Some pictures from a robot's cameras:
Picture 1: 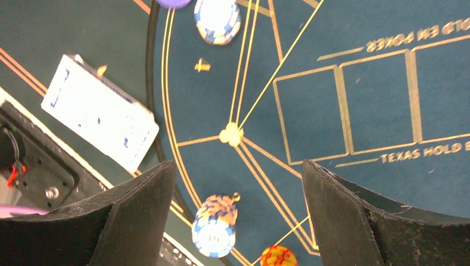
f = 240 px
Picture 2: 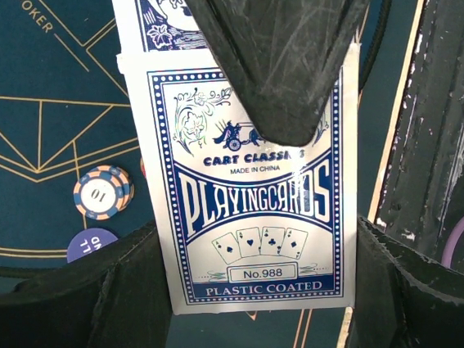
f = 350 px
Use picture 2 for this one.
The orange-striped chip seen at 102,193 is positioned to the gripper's left.
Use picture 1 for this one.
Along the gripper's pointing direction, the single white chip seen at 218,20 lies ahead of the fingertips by 147 mm.
